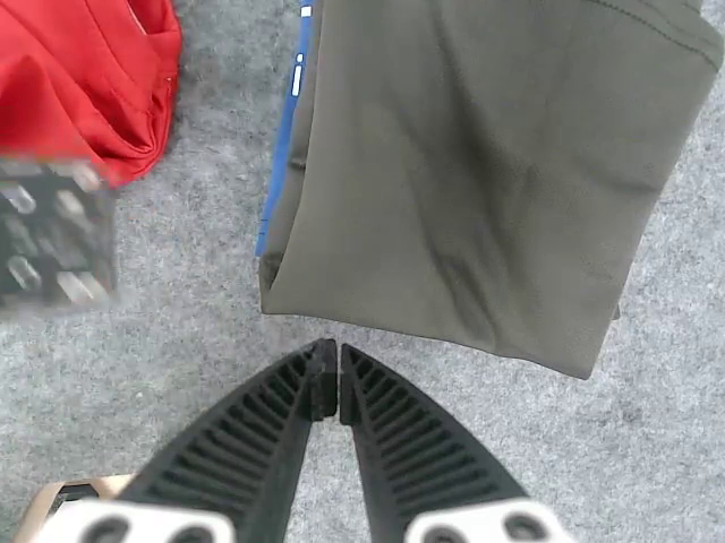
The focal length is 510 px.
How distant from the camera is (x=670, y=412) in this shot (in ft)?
1.049

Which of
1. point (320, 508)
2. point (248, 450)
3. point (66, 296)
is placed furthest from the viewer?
point (320, 508)

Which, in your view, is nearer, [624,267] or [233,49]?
[624,267]

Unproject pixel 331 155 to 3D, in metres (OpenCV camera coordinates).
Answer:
(-0.016, -0.045, 0.196)

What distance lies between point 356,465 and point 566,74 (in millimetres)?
223

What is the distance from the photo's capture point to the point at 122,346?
25.5 cm

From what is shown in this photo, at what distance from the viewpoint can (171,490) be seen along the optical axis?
8.1 centimetres

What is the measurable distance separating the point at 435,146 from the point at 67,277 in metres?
0.144

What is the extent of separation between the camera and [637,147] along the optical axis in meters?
0.191

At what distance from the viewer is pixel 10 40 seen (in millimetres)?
211

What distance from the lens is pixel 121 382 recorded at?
0.258m

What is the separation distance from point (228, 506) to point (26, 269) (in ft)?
0.270

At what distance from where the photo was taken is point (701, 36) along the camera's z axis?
7.41 inches

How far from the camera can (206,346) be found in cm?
26.2

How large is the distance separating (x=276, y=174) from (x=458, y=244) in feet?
0.284

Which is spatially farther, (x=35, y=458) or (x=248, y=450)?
(x=35, y=458)

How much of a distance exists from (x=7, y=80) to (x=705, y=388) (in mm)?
406

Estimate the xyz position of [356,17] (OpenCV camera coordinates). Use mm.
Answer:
(-7, -97, 195)

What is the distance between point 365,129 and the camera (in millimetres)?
200

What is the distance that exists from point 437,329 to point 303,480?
0.125 meters

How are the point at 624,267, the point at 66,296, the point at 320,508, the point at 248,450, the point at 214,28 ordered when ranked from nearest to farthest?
1. the point at 248,450
2. the point at 66,296
3. the point at 624,267
4. the point at 214,28
5. the point at 320,508

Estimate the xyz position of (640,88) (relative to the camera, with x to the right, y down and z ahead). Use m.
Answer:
(0.099, -0.068, 0.189)

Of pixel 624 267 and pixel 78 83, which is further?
pixel 78 83
